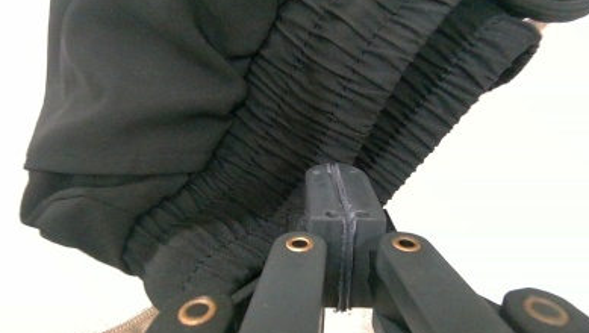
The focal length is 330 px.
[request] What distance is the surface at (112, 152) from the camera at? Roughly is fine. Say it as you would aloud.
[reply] One hundred one millimetres
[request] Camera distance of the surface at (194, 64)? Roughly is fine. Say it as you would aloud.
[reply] One hundred millimetres
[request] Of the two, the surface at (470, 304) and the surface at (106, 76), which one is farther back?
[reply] The surface at (106, 76)
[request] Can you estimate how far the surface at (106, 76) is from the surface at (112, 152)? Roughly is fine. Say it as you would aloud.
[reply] Twenty-three millimetres
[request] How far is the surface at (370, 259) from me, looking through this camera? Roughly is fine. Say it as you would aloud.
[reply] Sixty-nine millimetres
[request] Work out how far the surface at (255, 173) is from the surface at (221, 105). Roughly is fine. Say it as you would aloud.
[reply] Twenty-four millimetres
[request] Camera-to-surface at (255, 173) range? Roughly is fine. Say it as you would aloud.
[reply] One hundred three millimetres
